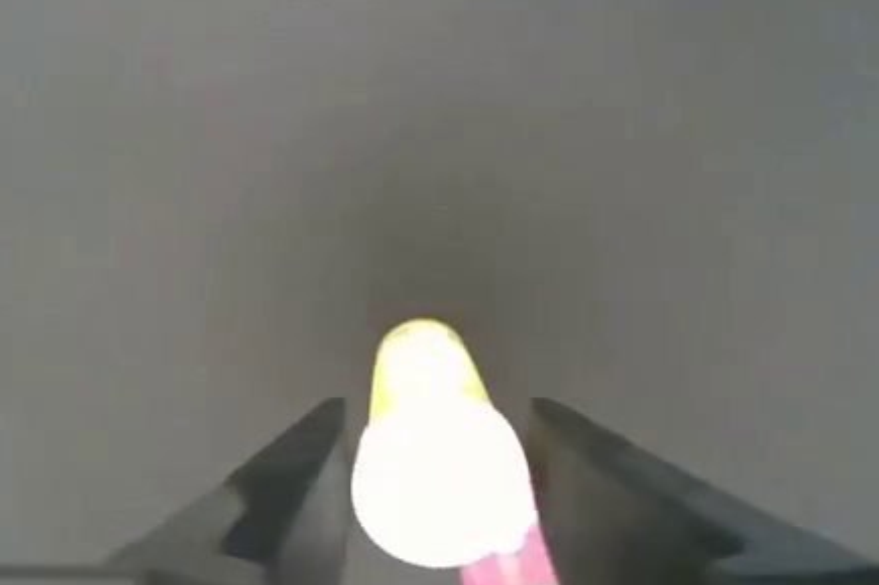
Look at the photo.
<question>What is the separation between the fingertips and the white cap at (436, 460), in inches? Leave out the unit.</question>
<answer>0.6</answer>
